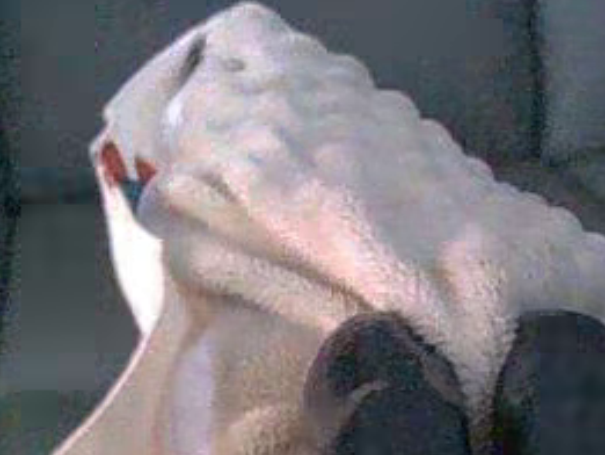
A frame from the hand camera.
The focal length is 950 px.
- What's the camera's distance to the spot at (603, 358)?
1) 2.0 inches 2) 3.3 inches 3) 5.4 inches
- 2) 3.3 inches
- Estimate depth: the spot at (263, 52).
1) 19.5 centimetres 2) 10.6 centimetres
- 1) 19.5 centimetres
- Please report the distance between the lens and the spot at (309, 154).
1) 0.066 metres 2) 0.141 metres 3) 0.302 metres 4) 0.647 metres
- 2) 0.141 metres
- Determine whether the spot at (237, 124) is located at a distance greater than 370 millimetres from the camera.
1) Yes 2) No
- 2) No
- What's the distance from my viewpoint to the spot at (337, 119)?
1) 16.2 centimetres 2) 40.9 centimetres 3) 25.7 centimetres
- 1) 16.2 centimetres
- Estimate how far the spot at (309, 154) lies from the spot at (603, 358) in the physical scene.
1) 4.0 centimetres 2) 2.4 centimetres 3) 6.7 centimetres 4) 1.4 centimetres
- 3) 6.7 centimetres
